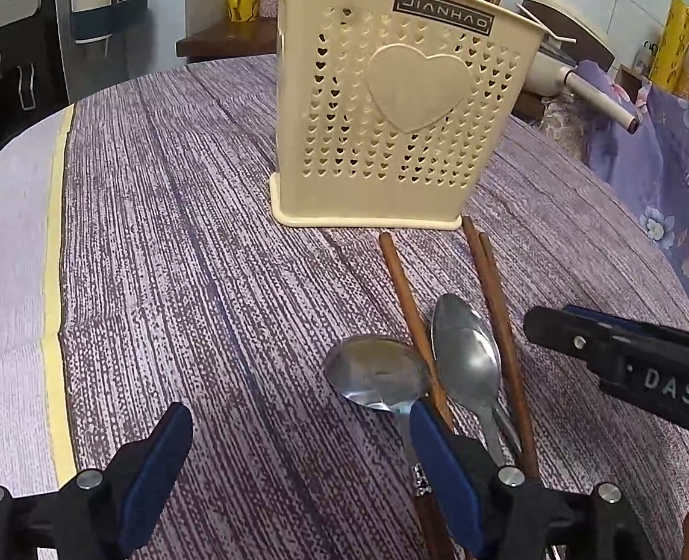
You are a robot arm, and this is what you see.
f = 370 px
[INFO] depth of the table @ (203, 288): 0.181m
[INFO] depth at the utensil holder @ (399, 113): 0.179m
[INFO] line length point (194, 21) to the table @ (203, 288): 0.824m
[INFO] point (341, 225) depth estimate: 0.232m
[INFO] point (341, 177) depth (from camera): 0.210m
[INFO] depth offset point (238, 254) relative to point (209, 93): -0.163m
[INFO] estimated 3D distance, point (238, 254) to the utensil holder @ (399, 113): 0.118m
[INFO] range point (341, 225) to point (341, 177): 0.034m
